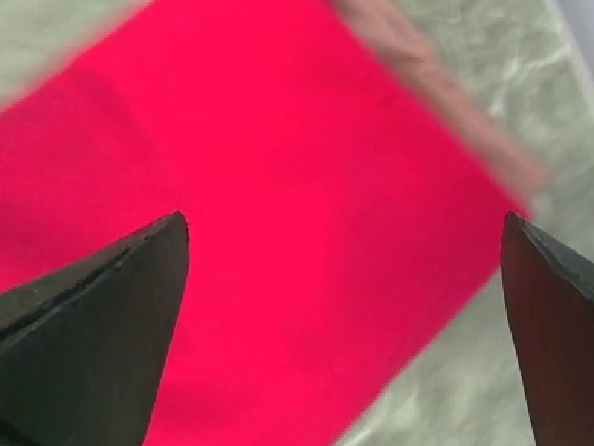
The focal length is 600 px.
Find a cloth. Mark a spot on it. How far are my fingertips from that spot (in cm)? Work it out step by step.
Where the fingertips would meet: pixel (341, 232), depth ≈ 14.9 cm
Cloth: pixel (234, 107), depth ≈ 31.0 cm
Forward = object depth - fingertip depth = 31.0 - 14.9 = 16.1 cm
Right of the fingertips ≈ -6.1 cm
Down from the fingertips ≈ -4.4 cm
Total distance = sqrt(forward^2 + right^2 + down^2) = sqrt(16.1^2 + (-6.1)^2 + (-4.4)^2) = 17.8 cm
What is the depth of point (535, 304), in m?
0.12
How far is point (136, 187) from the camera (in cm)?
29.9
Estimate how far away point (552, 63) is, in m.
0.38
